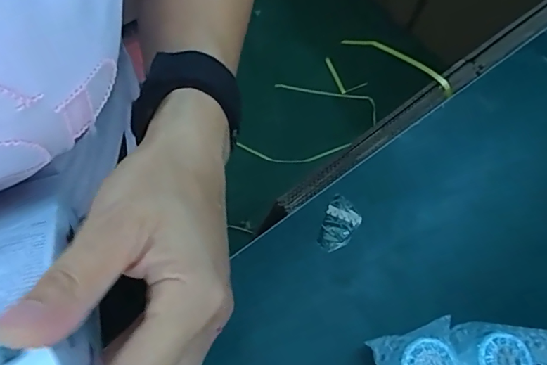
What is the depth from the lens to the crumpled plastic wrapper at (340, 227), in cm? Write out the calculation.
Edge pixels: (351, 202), (321, 246)
True span across the view ≈ 6.7 cm
Apparent span = √((351 − 321)² + (246 − 202)²) = 53 px
Focal length ≈ 450 px
Distance from the camera = focal length × true span / apparent span = 450 × 6.7 / 53 = 56.9 cm
